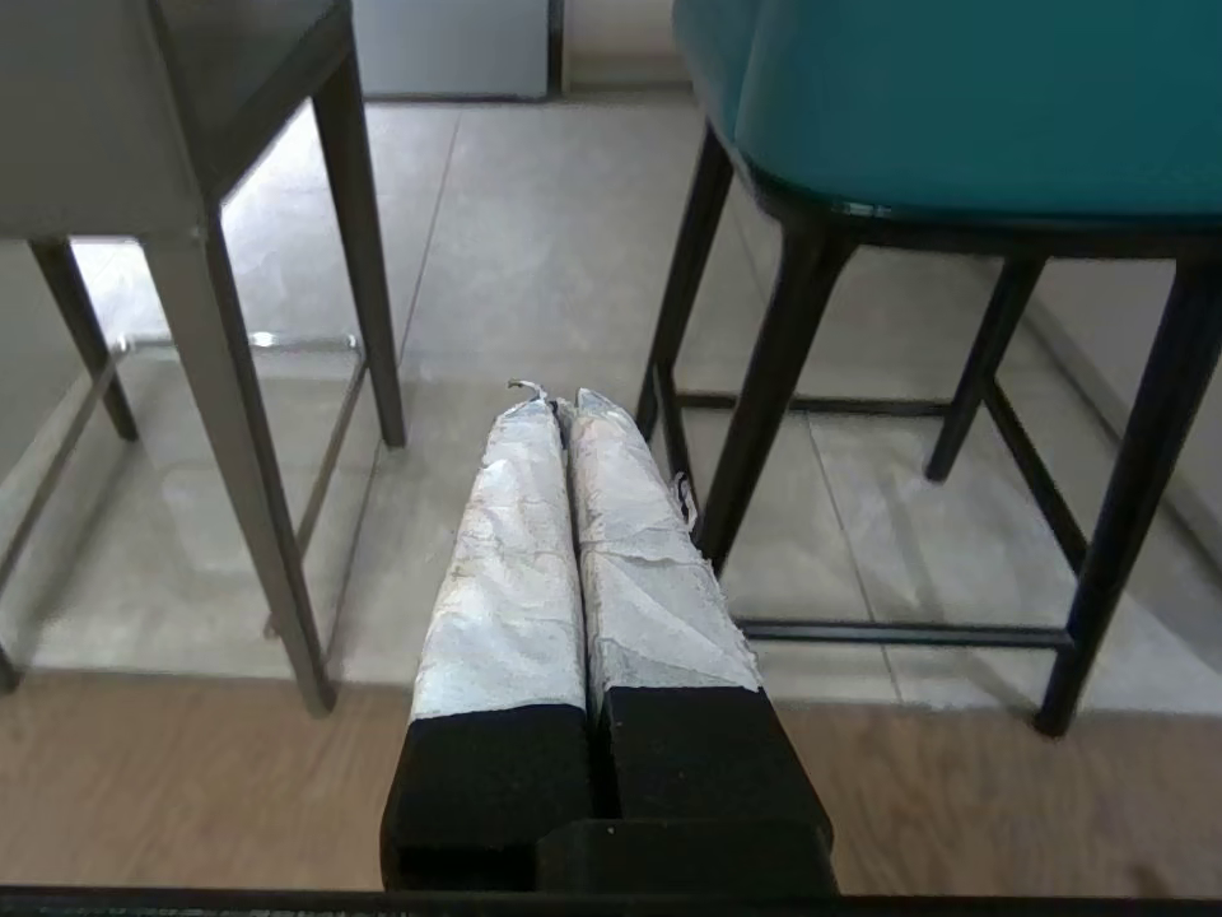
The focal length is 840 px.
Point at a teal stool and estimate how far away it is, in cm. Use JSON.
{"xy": [1052, 129], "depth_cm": 42.9}
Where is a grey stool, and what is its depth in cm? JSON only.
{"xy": [45, 122], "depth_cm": 45.2}
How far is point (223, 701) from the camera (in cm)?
88.0
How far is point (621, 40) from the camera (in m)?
2.104
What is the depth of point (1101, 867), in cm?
73.5
